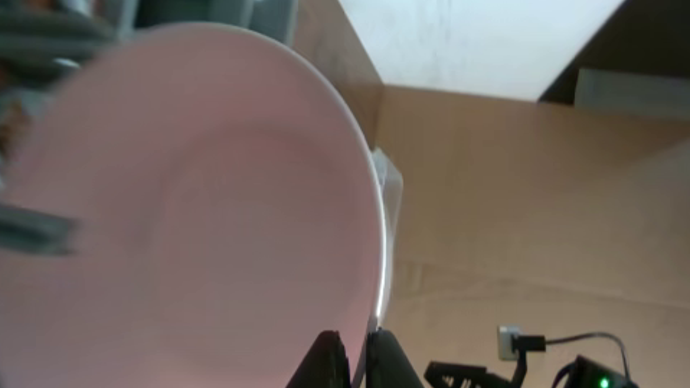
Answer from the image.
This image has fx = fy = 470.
Any idea how far the bowl at (185, 248) is from the spot at pixel (105, 146)? Tell me briefly.

Best guess: 4.1 centimeters.

Work out how far the bowl at (185, 248) is from the camera's viewpoint. Answer in a sentence.

The camera is 15.6 centimeters from the bowl at (185, 248).

Which is nearer in depth, the spot at pixel (445, 299) or the spot at pixel (631, 39)? Tell me briefly.

Closer: the spot at pixel (631, 39)

Can you tell how far the spot at pixel (648, 188) is from the camera? Answer in a sentence.

It's roughly 98.2 centimeters from the lens.

Pick the nearer of the spot at pixel (105, 146) and the spot at pixel (150, 13). Tell me briefly.

Closer: the spot at pixel (105, 146)

Which one's further back, the spot at pixel (130, 6) or the spot at pixel (660, 22)? Tell me briefly.

The spot at pixel (660, 22).

